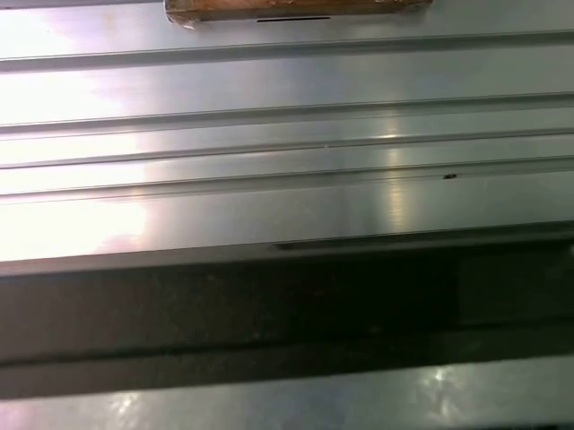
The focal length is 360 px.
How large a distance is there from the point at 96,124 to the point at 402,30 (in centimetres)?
19.6

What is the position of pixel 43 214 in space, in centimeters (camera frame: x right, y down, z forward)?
(-14.9, -0.3, 21.7)

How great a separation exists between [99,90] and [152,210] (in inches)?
3.08

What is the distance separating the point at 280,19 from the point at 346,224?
13.2 centimetres

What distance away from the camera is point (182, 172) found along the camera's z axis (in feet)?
0.717

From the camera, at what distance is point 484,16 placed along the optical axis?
220 millimetres

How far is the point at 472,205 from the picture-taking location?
0.227m

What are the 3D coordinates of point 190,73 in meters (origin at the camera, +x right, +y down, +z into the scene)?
(-0.057, -0.088, 0.213)

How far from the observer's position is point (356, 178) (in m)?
0.225

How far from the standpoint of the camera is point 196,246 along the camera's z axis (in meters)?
0.220

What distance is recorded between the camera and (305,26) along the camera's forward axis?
215mm

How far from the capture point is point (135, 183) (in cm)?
21.8

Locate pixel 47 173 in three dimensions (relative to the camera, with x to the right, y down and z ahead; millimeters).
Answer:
(-146, -28, 216)

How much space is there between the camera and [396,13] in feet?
0.715

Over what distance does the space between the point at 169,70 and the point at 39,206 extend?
11.6 cm

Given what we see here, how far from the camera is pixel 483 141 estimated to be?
22.5cm

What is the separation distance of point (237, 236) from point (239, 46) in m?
0.116

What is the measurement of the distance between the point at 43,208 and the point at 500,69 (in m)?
0.297
